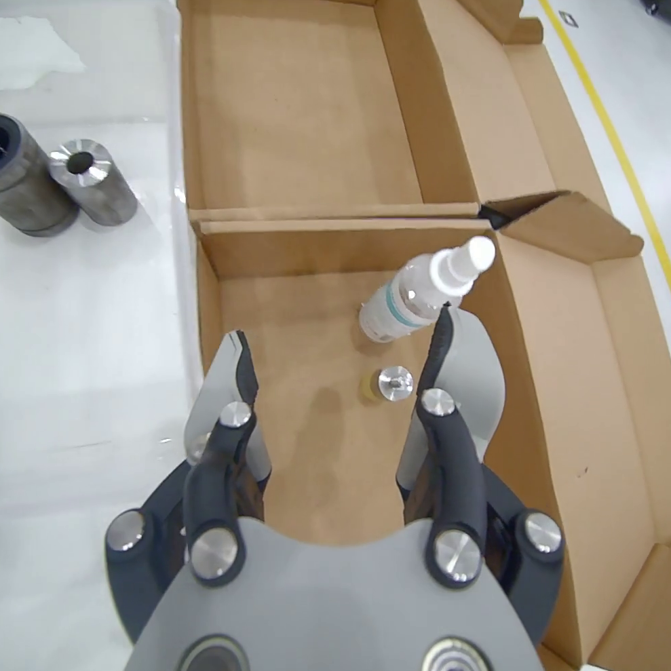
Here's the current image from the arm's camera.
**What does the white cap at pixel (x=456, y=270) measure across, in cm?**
2.0

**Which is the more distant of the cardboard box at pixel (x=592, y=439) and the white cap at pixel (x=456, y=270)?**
cardboard box

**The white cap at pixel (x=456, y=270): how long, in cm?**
3.4

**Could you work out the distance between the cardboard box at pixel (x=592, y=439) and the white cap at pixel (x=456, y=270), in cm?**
21.9

